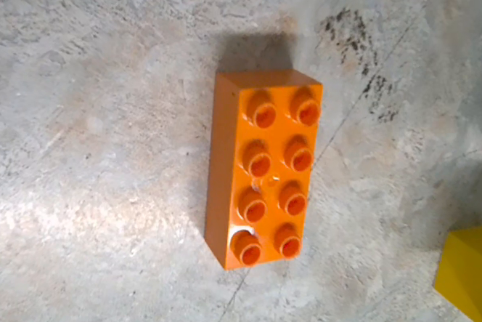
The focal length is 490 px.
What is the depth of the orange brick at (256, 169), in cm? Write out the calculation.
Real size ≈ 3.4 cm
Endpoints: (211, 166), (310, 174)
Size in the image = sqrt((310 - 211)^2 + (174 - 166)^2) = 99 px
Depth = focal length * real size / size in the image = 490 * 3.4 / 99 = 16.8 cm
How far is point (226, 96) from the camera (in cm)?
16.4
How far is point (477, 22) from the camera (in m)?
0.21
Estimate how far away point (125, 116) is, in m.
0.16
